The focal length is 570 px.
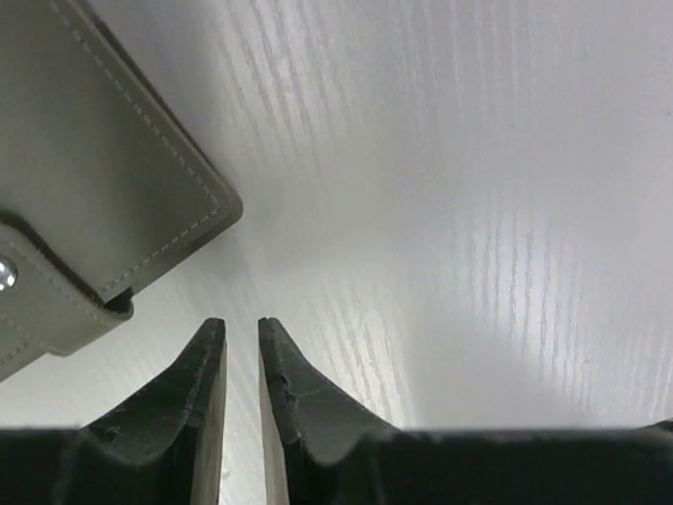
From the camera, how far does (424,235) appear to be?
17.2 cm

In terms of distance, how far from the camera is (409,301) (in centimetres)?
18.4

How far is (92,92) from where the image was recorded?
0.109 metres

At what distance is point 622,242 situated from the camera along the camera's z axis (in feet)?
0.638

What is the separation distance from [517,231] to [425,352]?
0.049 metres

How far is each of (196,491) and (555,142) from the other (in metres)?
0.138

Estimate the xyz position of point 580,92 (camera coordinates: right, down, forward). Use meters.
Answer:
(0.064, -0.042, 0.163)

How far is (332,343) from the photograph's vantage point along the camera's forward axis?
18.4 centimetres

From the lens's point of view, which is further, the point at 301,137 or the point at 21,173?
the point at 301,137

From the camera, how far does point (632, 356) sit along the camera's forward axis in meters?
0.226

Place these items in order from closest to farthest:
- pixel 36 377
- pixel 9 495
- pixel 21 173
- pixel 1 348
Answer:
pixel 9 495
pixel 21 173
pixel 1 348
pixel 36 377

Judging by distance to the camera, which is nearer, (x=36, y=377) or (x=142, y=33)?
(x=142, y=33)

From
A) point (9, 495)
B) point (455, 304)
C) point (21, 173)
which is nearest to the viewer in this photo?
point (9, 495)

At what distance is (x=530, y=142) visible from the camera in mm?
166

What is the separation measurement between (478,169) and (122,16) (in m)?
0.101

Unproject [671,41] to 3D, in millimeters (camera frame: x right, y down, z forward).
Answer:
(85, -55, 162)

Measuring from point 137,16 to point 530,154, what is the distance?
0.363 feet

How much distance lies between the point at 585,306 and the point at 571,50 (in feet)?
0.291

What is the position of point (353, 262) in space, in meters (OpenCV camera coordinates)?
(0.004, 0.003, 0.171)

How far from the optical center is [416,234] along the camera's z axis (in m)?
0.171

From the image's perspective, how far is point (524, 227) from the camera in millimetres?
181

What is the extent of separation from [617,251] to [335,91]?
111 mm

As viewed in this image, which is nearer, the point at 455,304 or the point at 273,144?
the point at 273,144
